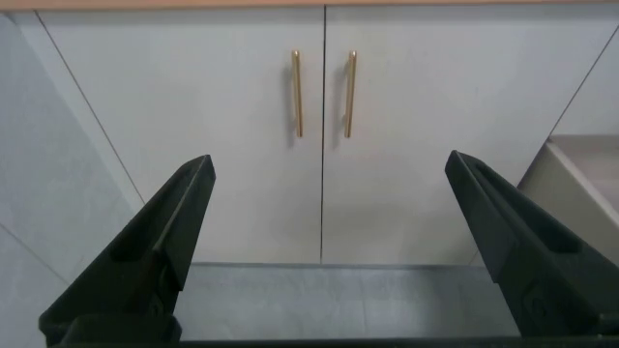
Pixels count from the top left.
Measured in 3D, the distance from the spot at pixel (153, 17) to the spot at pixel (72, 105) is 247 mm.
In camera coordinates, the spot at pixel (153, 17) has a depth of 428 mm.
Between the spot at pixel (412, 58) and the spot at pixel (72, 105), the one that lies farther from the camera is the spot at pixel (72, 105).
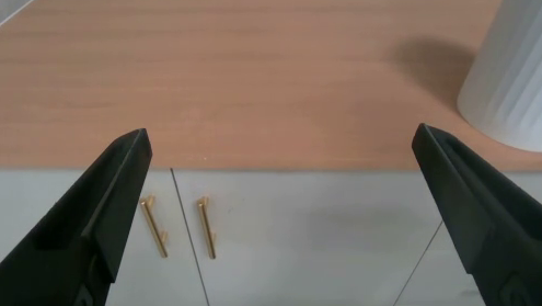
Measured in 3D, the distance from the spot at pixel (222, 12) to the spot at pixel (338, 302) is 711 mm.
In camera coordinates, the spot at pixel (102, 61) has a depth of 613 mm.
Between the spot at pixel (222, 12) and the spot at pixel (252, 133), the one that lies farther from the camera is the spot at pixel (222, 12).
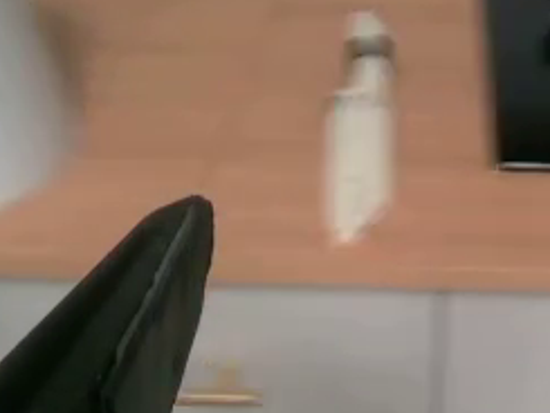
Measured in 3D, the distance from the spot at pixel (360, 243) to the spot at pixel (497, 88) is 192 mm.
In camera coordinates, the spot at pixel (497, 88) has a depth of 553 mm.
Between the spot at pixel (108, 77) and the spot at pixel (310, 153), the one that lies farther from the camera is the spot at pixel (108, 77).
